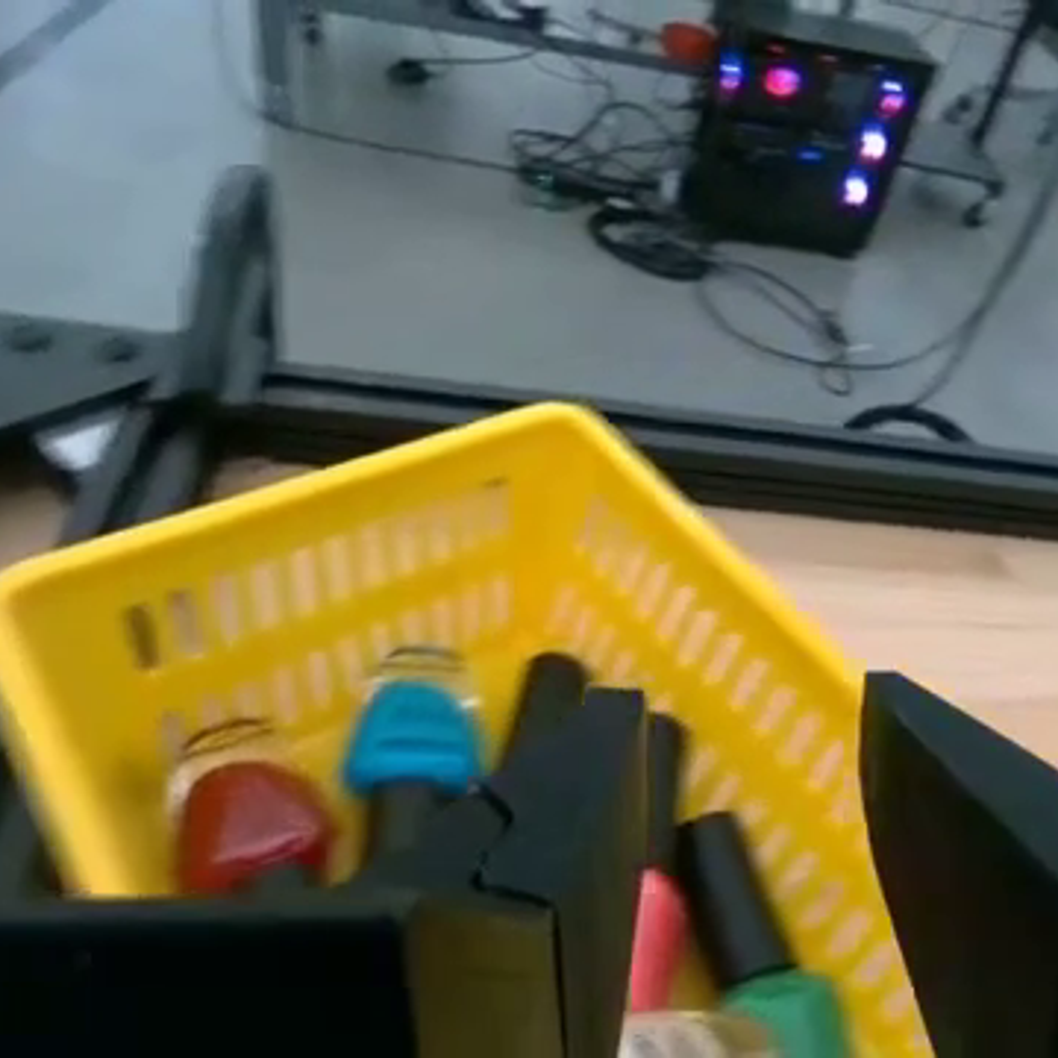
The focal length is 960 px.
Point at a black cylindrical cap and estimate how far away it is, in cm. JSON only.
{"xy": [730, 912], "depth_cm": 16.8}
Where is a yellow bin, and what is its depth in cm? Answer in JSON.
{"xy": [501, 542], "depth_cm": 20.2}
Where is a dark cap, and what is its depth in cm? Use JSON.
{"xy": [671, 745], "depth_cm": 18.4}
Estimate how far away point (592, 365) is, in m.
1.847
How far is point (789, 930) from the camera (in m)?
0.180
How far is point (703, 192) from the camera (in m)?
2.333
